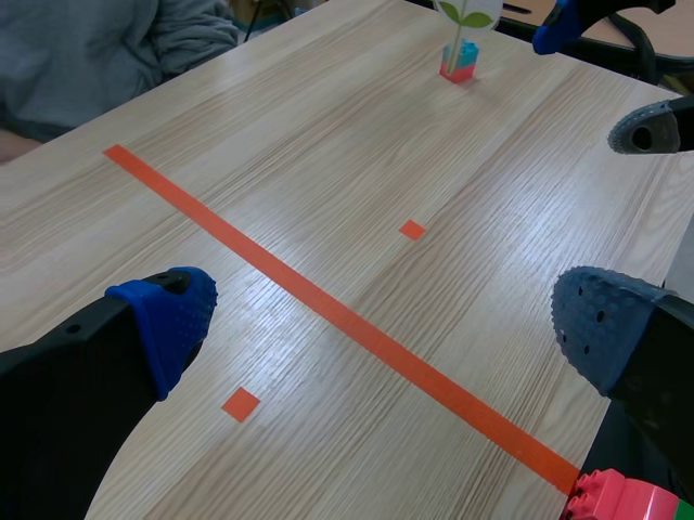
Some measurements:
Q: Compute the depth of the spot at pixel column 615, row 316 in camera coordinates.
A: Approximately 3.4 inches.
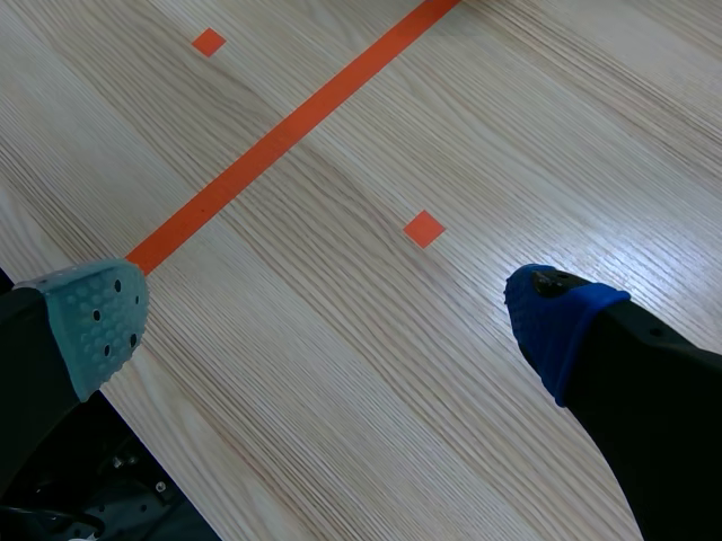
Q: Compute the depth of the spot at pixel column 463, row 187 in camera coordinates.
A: Approximately 11.5 inches.
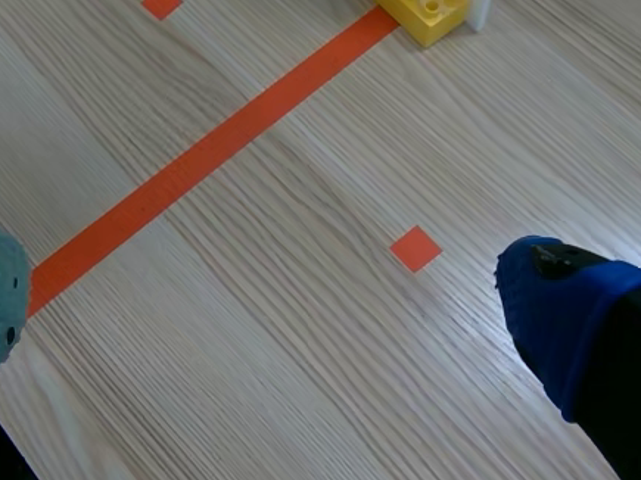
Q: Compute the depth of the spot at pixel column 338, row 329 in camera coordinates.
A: Approximately 11.3 inches.
